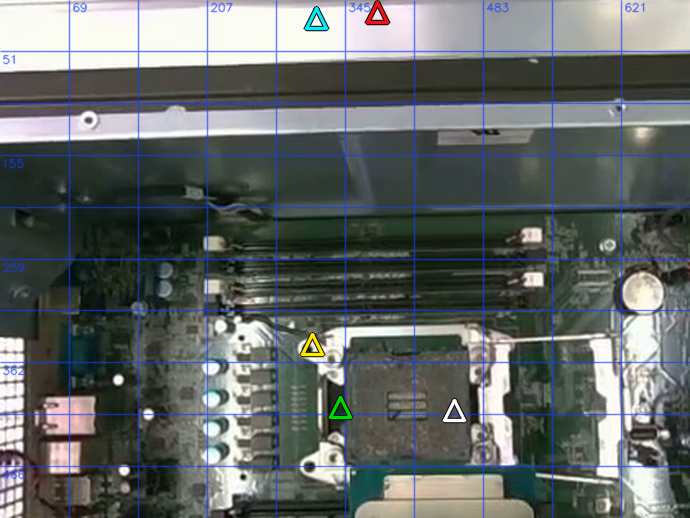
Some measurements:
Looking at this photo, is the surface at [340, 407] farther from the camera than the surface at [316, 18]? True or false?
false
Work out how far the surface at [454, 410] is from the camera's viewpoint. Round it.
30 cm
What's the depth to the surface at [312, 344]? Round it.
31 cm
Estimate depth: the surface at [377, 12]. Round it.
36 cm
